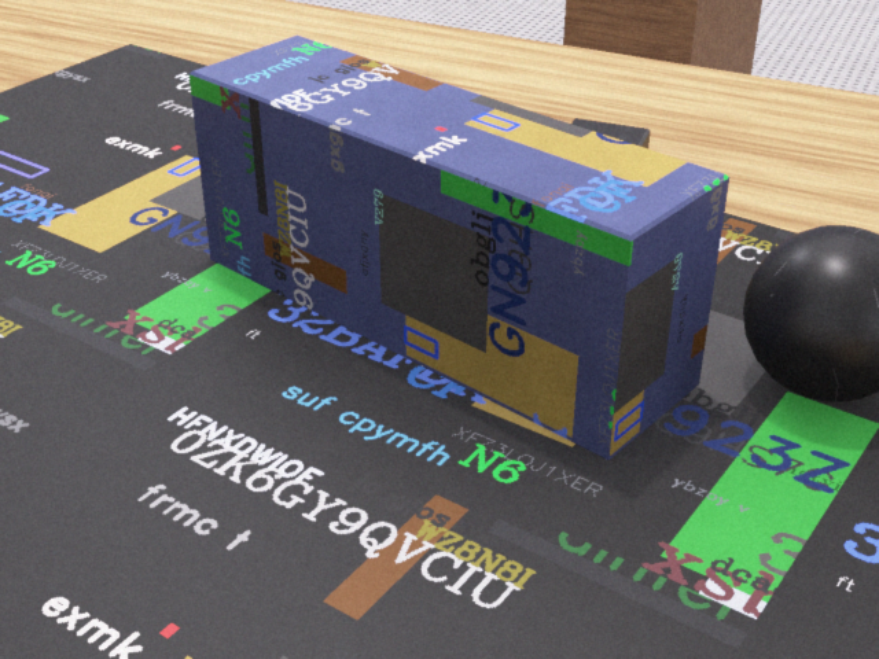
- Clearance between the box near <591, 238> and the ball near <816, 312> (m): 0.01
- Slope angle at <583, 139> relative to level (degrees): 0
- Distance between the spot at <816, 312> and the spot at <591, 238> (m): 0.06
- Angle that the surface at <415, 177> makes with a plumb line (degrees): 0
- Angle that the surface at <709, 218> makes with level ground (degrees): 90
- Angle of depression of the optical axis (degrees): 33
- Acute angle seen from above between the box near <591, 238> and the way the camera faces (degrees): 49
